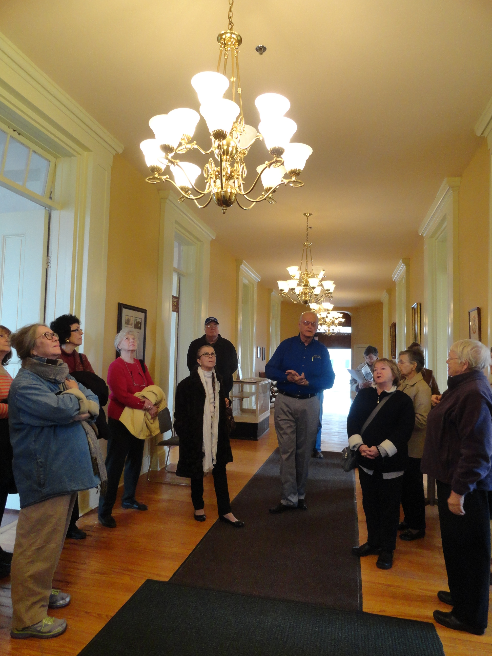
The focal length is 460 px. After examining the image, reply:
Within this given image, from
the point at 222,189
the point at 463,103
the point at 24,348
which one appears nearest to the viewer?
the point at 24,348

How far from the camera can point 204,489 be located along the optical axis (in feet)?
15.8

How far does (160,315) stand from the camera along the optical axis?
5582 mm

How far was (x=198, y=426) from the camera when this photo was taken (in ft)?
12.1

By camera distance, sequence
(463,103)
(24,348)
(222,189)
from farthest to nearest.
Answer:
(463,103) → (222,189) → (24,348)

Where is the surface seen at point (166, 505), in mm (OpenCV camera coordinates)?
(-736, 1649, 4223)

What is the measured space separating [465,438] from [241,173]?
1.99 m

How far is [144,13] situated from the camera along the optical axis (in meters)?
2.72

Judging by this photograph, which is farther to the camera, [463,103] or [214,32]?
[463,103]

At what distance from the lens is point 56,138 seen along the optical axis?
374 cm

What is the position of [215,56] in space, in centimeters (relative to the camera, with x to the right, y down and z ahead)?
(-21, -186, 312)

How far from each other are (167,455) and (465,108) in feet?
15.5

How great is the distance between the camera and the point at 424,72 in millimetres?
3225

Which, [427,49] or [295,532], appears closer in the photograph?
[427,49]

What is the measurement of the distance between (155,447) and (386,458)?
3201 mm

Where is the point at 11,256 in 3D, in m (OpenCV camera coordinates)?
(-2.08, -0.63, 4.03)

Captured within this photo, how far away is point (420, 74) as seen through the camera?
10.7 ft

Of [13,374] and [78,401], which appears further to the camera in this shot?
[13,374]

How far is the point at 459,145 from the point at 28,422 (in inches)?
170

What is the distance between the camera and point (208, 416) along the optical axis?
3719 millimetres

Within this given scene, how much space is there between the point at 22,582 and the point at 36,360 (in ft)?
3.52

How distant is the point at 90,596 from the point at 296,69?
3632mm

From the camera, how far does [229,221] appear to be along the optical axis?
6895 mm
